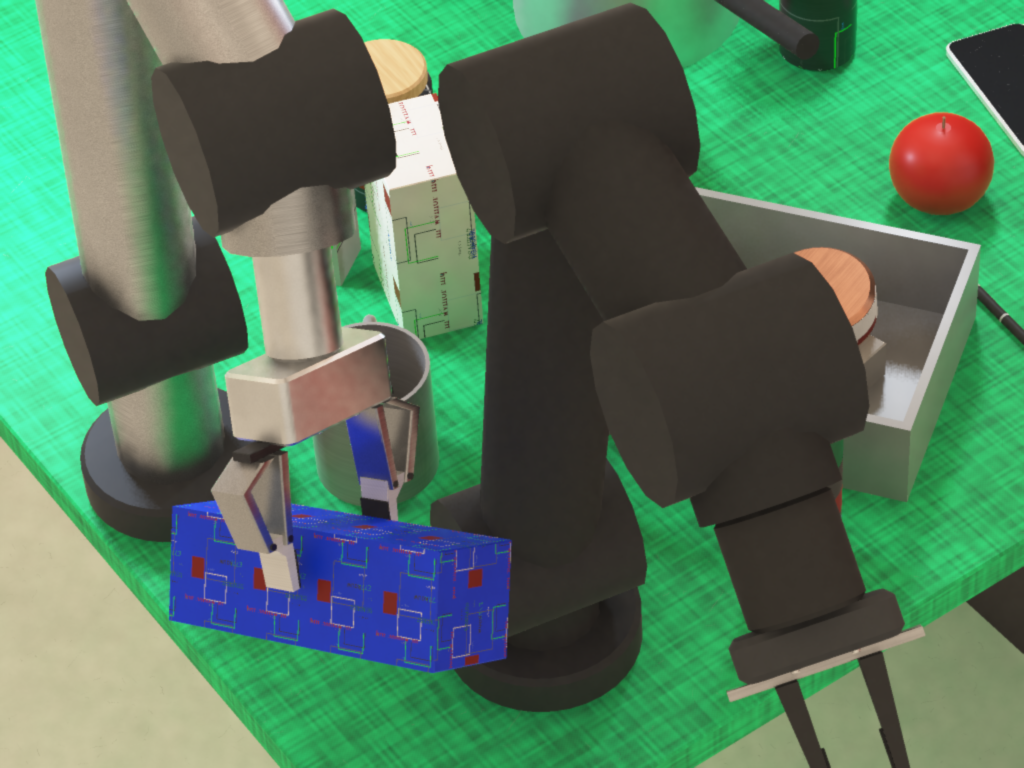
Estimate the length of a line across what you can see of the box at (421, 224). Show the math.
Real span ≈ 18.3 cm
Edge pixels: (407, 100), (435, 334)
Apparent span = √((435 − 407)² + (334 − 100)²) = 236 px
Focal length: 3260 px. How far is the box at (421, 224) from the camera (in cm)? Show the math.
Depth = focal length × real span ÷ apparent span = 3260 × 18.3 ÷ 236 = 252.8 cm
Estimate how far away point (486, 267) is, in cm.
255.0
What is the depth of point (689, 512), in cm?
235.8
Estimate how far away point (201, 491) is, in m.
2.350
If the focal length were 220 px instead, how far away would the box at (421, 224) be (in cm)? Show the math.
Depth = focal length × real span ÷ apparent span = 220 × 18.3 ÷ 236 = 17.1 cm
